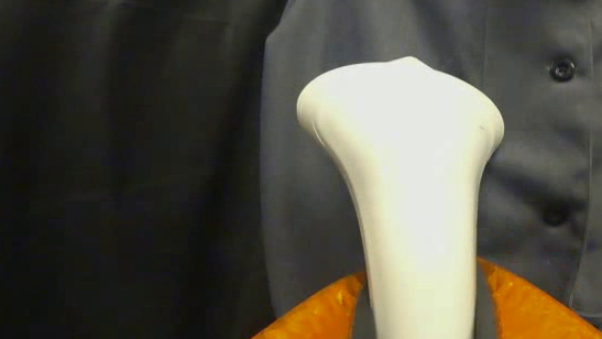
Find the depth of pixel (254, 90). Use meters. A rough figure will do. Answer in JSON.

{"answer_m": 0.91}

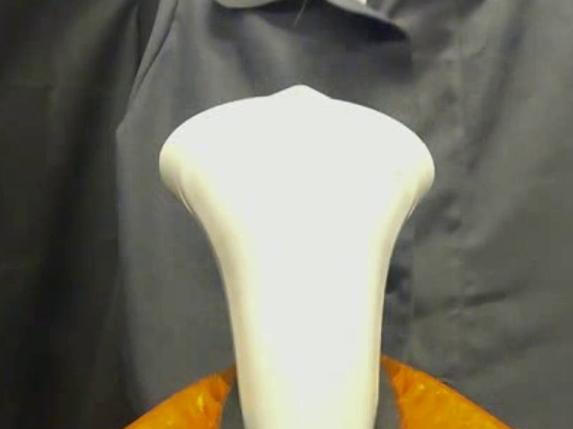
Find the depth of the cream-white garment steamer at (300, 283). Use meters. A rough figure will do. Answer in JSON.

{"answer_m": 0.12}

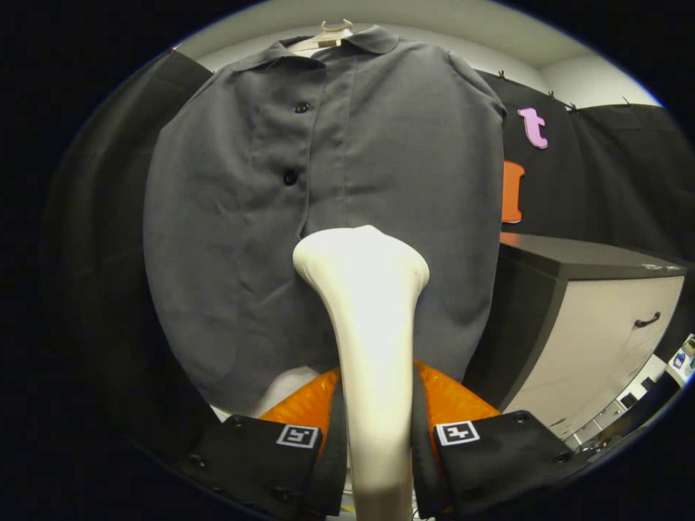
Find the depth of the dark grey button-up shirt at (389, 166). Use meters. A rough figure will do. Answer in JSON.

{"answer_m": 0.21}

